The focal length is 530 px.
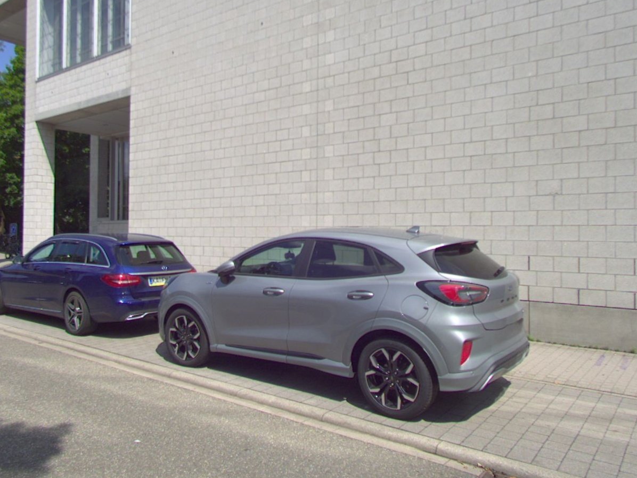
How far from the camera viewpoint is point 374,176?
28.9 feet

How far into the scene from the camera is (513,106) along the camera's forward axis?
7.59m

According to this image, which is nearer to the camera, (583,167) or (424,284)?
(424,284)

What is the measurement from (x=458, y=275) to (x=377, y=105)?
5050 mm

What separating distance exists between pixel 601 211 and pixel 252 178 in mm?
5936

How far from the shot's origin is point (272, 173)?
33.0 ft

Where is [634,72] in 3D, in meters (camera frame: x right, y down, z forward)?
(3.86, -1.99, 6.81)

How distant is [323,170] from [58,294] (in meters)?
4.75

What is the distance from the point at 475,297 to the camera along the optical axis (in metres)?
4.35

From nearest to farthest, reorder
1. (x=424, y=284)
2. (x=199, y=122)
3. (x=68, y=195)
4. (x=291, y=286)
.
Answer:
(x=424, y=284) < (x=291, y=286) < (x=199, y=122) < (x=68, y=195)

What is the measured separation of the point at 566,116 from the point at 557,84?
0.45 meters

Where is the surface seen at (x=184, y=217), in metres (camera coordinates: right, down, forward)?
(-2.96, -0.46, 11.49)

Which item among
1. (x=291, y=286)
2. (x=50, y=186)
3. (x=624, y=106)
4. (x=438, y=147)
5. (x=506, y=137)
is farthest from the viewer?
(x=50, y=186)

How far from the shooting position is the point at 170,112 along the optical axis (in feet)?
38.7

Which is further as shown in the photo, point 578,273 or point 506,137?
point 506,137

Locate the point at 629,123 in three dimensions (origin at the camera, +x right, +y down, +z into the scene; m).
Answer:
(3.78, -1.38, 6.80)

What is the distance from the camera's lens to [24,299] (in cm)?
836

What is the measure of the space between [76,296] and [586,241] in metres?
6.92

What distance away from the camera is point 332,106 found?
9.28 m

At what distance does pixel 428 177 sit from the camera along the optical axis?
8256mm

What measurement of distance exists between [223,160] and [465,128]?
4.96 m

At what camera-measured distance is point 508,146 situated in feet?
24.9

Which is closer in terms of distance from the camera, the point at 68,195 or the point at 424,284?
the point at 424,284
